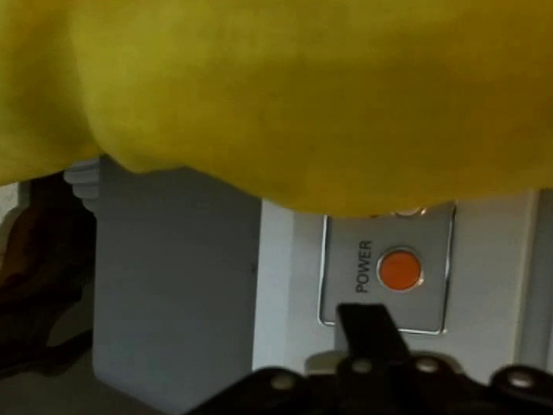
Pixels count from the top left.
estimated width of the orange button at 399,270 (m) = 0.016
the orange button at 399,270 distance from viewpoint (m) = 0.215
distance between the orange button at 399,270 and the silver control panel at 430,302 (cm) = 1.7
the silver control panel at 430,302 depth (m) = 0.216
